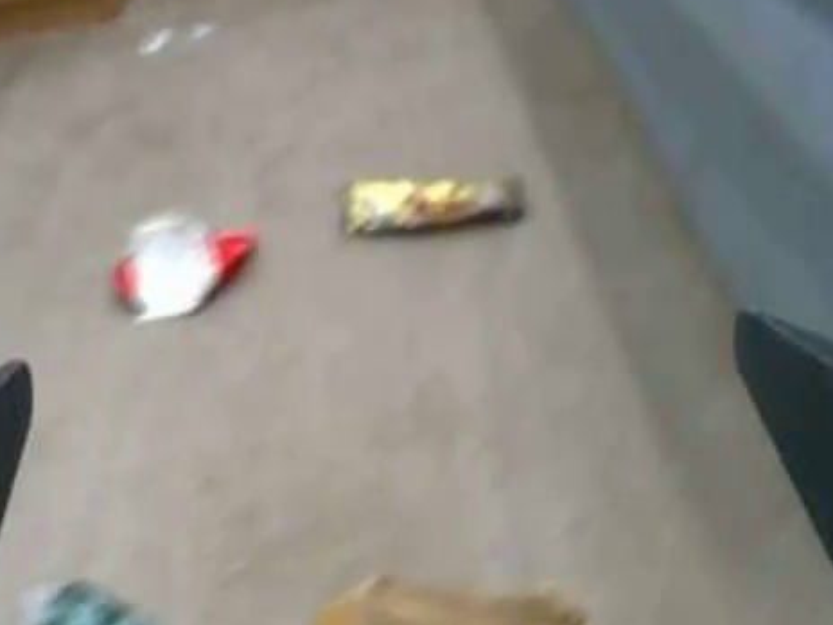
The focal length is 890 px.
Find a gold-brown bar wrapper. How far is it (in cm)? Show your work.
Position in the image: (379, 203)
Edge pixels: (343, 207), (524, 205)
Apparent size = sqrt((524 - 343)**2 + (207 - 205)**2) = 181 px
Actual size ~ 20.6 cm
Depth = focal length * actual size / apparent size = 890 * 20.6 / 181 = 101.3 cm
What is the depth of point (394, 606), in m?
0.572
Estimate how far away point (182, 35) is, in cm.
157.3
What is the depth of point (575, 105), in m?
1.177
